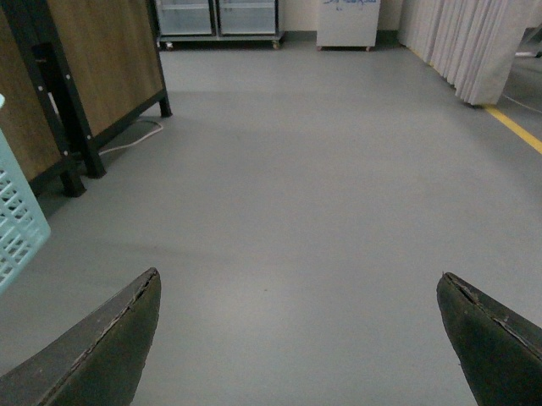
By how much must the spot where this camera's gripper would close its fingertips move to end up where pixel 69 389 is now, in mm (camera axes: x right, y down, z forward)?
(-45, 11, -39)

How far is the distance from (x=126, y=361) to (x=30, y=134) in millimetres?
1073

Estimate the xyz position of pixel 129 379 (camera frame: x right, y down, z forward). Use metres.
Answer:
(-0.035, 0.042, 0.082)

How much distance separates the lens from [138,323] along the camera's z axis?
0.276 feet

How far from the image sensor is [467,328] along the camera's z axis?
0.086 meters

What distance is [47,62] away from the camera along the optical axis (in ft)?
3.299

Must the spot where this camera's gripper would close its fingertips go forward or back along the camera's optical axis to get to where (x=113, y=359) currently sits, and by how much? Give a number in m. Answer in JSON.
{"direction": "back", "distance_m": 0.026}

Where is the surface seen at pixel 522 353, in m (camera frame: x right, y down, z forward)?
(0.053, 0.031, 0.070)

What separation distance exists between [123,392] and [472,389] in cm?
8.7

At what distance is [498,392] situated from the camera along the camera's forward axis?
0.077 meters

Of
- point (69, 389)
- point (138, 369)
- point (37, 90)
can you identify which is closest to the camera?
point (69, 389)

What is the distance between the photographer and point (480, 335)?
8.1 cm

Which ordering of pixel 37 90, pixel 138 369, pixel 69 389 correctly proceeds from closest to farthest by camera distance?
1. pixel 69 389
2. pixel 138 369
3. pixel 37 90

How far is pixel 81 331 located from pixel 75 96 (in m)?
1.237

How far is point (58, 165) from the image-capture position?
3.398ft

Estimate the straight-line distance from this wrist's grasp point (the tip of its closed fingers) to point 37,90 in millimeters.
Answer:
1132

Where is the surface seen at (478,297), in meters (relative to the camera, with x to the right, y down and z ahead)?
(0.052, 0.023, 0.084)

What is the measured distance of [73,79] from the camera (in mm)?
1065

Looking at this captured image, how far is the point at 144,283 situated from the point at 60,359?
0.027 m

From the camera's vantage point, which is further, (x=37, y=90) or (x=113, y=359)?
(x=37, y=90)

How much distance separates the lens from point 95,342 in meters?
0.069

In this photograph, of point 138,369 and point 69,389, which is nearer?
point 69,389

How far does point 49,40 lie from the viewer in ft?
3.166
